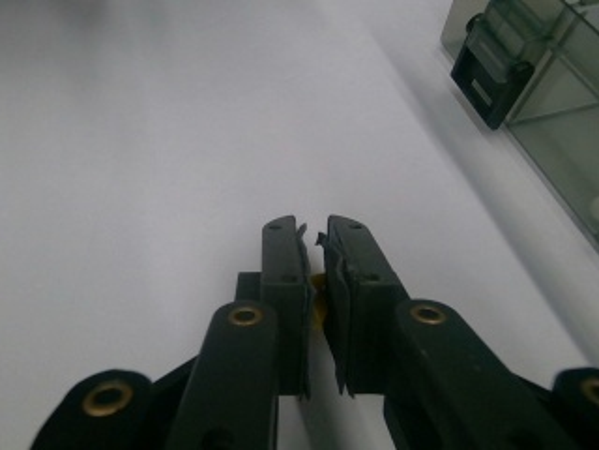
(1) Find which of point (519,338) and point (113,122) lies farther from the camera.
Solution: Point (113,122) is deeper.
(2) Depth check: is point (534,355) in front of point (510,195) from the camera's point of view? Reply YES or NO.
Solution: YES.
(3) What's the range from the camera to point (392,175)?
Solution: 5.2 inches.
(4) Estimate depth: point (545,57).
Solution: It's about 4.5 inches away.
